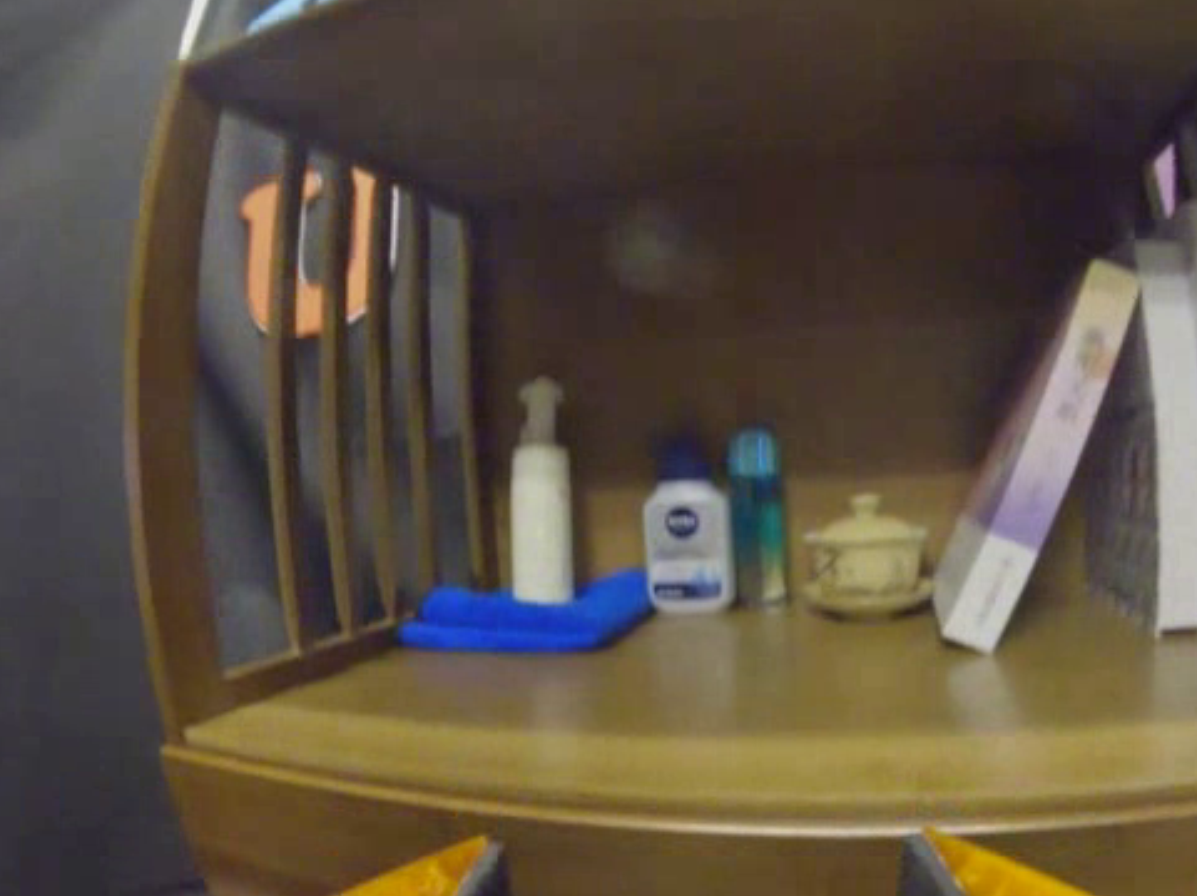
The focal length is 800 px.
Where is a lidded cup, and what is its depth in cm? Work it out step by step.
Location: (864, 558)
Endpoints: (805, 555), (926, 555)
Size in pixels = 926 - 805 = 121 px
Actual size ~ 7.7 cm
Depth = focal length * actual size / size in pixels = 800 * 7.7 / 121 = 50.9 cm
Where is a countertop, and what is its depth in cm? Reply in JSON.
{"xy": [824, 693], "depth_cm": 36.1}
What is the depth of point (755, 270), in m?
0.554
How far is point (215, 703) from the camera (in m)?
0.318
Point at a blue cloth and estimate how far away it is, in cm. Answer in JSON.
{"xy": [528, 616], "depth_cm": 46.4}
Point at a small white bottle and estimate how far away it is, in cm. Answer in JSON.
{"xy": [685, 546], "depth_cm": 54.8}
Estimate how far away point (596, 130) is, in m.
0.440
